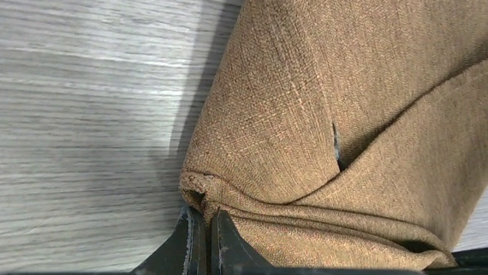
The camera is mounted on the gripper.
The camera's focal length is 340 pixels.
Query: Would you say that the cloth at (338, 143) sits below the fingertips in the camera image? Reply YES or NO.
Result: NO.
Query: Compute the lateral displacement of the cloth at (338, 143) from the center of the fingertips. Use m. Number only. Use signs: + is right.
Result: +0.068
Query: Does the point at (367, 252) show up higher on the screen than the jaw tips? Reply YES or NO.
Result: NO.
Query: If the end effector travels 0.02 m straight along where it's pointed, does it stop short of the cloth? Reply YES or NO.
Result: YES.
